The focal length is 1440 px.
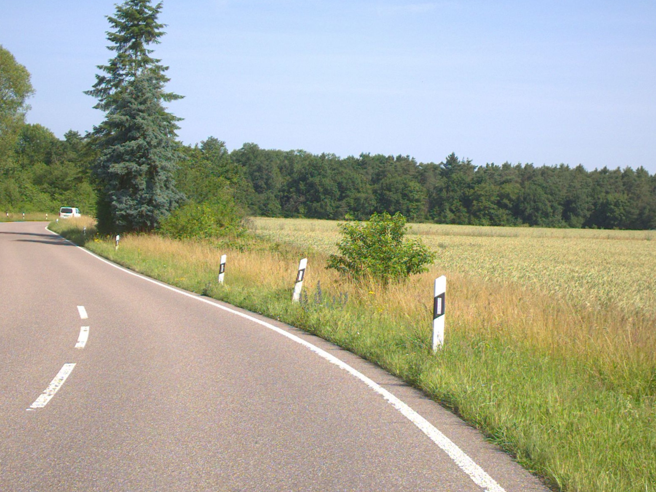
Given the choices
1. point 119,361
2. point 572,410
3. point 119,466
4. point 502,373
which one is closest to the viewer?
point 119,466

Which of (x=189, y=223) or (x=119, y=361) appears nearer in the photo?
(x=119, y=361)

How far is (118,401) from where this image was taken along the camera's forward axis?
12.6 meters

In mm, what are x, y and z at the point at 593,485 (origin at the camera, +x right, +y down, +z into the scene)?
(1456, 1310, 7914)

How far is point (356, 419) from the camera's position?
444 inches

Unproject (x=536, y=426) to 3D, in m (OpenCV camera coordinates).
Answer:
(1.44, 1.24, 9.96)

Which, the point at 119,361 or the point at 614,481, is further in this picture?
the point at 119,361

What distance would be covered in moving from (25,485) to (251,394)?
4464 mm

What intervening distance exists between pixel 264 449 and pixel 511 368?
3.93m

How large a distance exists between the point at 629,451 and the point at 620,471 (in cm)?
67

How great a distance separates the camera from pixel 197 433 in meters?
10.6

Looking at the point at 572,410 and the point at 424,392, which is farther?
the point at 424,392

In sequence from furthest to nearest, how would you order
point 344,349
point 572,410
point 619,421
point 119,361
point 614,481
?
1. point 344,349
2. point 119,361
3. point 572,410
4. point 619,421
5. point 614,481

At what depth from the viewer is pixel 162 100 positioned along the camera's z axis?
79018 millimetres

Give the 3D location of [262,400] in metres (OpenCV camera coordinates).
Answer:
(-0.57, 1.34, 12.60)

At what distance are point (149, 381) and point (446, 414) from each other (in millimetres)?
3631

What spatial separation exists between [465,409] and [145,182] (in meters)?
68.0

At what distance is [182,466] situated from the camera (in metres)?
9.19

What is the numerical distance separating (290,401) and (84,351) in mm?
5654

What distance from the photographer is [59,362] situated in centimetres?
1607

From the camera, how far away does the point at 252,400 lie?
41.4ft

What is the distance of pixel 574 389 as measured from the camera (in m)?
12.4

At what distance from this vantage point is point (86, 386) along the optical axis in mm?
13892
